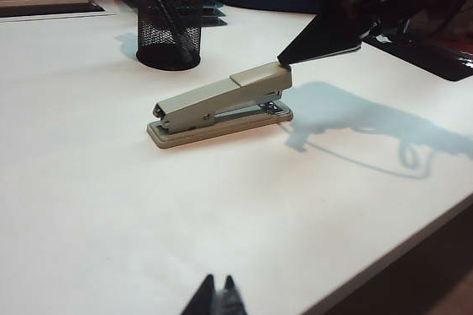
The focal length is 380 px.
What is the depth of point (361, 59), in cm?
61.4
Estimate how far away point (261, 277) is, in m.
0.252
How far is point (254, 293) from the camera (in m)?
0.242
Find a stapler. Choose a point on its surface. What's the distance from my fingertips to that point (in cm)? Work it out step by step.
Where the fingertips would meet: at (218, 289), depth ~ 9.5 cm
Stapler: at (243, 101), depth ~ 38.1 cm
Ahead = object depth - fingertip depth = 38.1 - 9.5 = 28.6 cm
Right of the fingertips ~ -0.3 cm
Down from the fingertips ~ -7.2 cm
Straight-line distance = sqrt(ahead**2 + right**2 + down**2) = sqrt(28.6**2 + (-0.3)**2 + (-7.2)**2) = 29.5 cm
